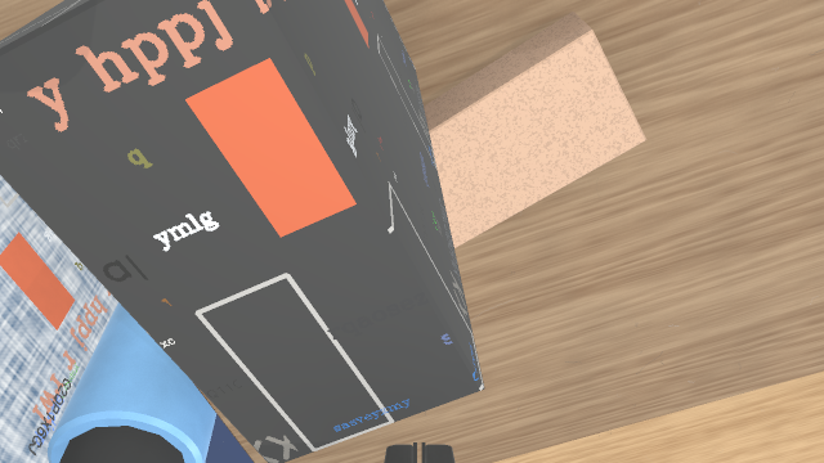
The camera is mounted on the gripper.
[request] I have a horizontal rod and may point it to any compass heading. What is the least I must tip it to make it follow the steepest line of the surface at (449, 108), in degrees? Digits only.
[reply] 90
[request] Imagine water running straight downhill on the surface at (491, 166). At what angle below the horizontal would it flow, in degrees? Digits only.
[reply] 0
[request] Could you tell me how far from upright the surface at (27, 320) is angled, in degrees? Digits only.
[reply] 0
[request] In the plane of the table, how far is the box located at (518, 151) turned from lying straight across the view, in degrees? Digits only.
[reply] 33
